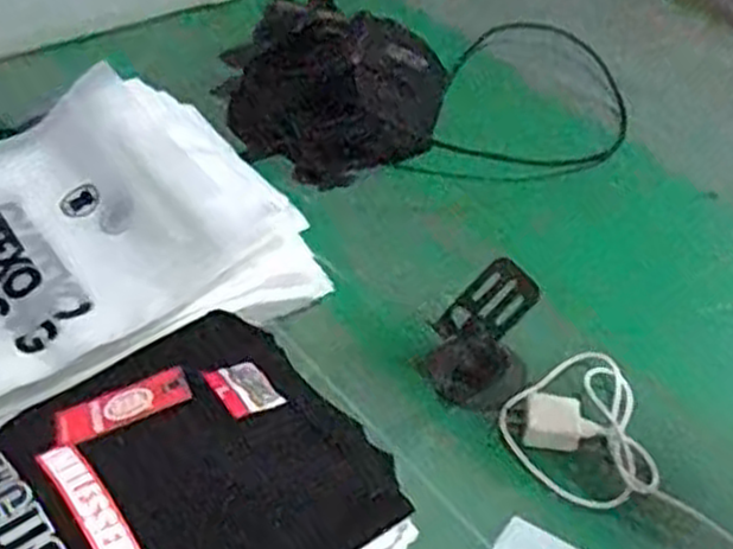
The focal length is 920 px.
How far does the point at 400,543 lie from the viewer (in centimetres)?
63.2

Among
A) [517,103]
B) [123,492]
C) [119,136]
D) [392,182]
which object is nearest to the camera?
[123,492]

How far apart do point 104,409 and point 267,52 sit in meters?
0.553

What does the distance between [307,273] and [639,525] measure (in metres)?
0.355

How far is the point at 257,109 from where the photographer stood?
3.348ft

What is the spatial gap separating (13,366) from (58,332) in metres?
0.042

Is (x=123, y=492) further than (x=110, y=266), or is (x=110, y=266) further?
(x=110, y=266)

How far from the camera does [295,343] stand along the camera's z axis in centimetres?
79.8

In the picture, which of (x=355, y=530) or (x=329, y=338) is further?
(x=329, y=338)

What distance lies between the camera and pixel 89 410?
633mm

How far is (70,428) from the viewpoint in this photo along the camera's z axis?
620 millimetres

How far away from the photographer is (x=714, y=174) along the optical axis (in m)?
1.056

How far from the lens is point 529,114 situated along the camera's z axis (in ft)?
3.608

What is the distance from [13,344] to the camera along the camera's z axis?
2.388 feet

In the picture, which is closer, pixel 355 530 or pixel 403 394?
pixel 355 530

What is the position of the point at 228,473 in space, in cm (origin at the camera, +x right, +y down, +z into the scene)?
(-8.9, 12.8, 59.0)

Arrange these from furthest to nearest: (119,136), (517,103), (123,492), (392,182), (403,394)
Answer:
(517,103) > (392,182) > (119,136) > (403,394) > (123,492)

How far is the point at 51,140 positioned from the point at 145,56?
1.309 ft

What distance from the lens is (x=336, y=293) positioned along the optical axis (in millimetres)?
859

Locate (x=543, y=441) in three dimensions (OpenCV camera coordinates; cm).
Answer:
(14.0, 13.2, 72.1)

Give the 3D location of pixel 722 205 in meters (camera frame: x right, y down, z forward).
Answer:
(0.392, -0.076, 1.006)

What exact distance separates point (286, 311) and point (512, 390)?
21.0cm

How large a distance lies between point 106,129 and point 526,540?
1.769ft
